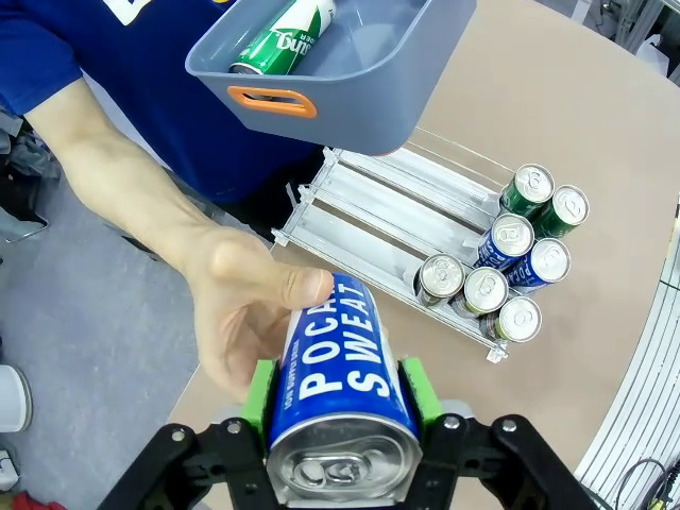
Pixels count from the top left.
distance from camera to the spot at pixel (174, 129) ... 0.49 metres
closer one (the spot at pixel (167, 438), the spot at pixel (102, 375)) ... The spot at pixel (167, 438)
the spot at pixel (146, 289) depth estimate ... 1.62 metres
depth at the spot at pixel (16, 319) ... 1.72 metres
